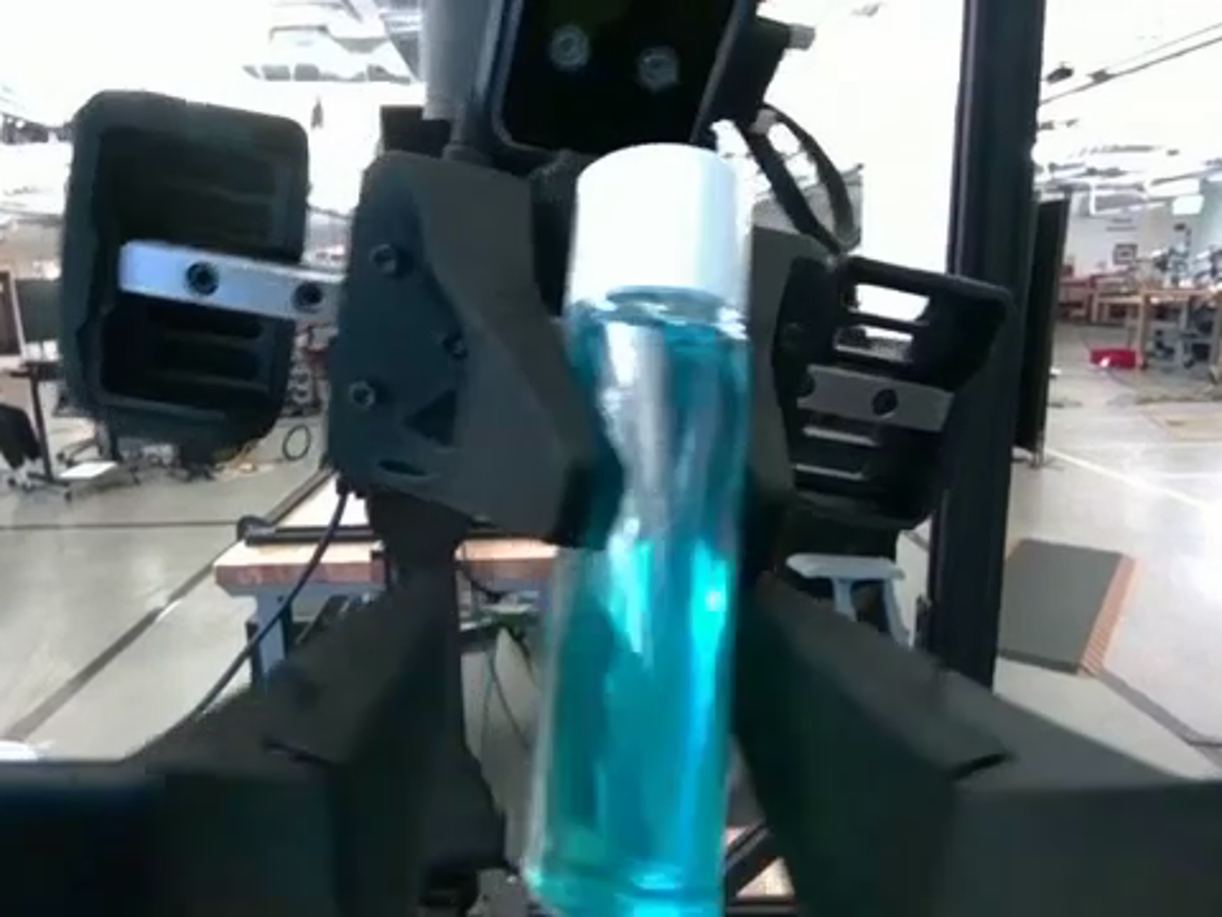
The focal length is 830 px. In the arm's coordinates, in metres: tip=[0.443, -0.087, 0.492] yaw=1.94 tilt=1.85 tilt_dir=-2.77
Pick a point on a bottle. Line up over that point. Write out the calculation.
Bottle: at (645, 533)
Where the gripper would land: (593, 608)
Gap right in the picture ~ 0.005 m
Gap up in the picture ~ -0.016 m, ignoring height (the point only appears above the landing spot because of the viewpoint)
Picture right, in the arm's axes = (cos(yaw), sin(yaw)) = (cos(1.94), sin(1.94)) = (-0.361, 0.933)
Picture up, in the arm's axes = (-sin(yaw), cos(yaw)) = (-0.933, -0.361)
Move = gap right * picture right + gap up * picture up = 0.005 * (-0.361, 0.933) + (-0.016) * (-0.933, -0.361) = (0.013, 0.010) m
New position = tip + move = (0.443, -0.087) + (0.013, 0.010) = (0.456, -0.077) m
Length of the move = sqrt(0.013**2 + 0.010**2) = 0.016 m
Lined up before moving (within 0.02 m)? 0.016 < 0.02, so yes
